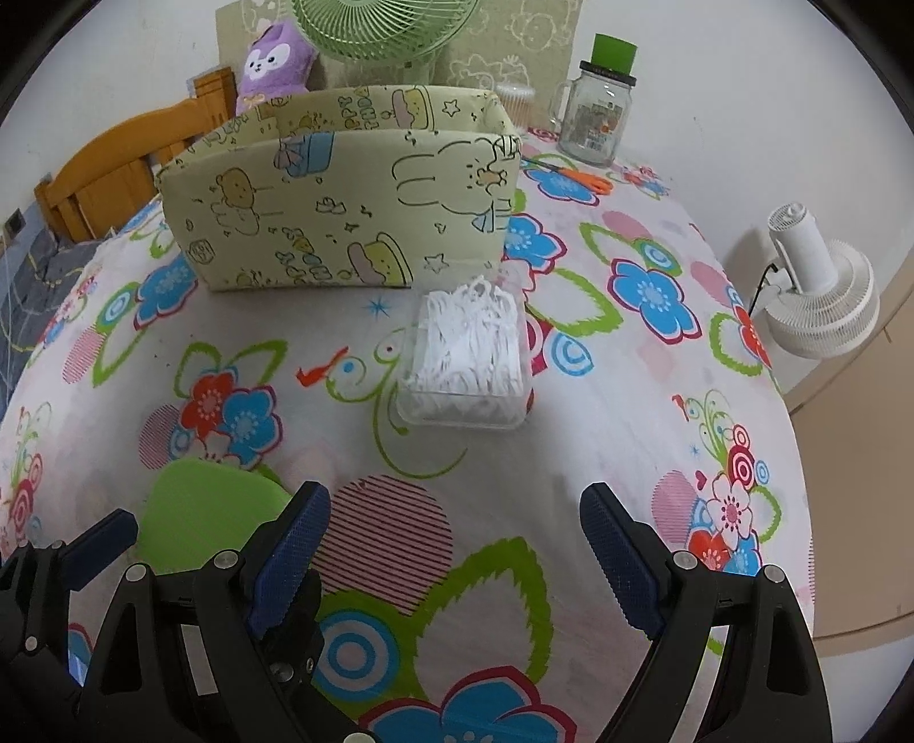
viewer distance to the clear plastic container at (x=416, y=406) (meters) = 0.15
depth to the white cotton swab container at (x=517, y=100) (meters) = 0.35
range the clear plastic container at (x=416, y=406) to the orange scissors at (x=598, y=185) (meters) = 0.34
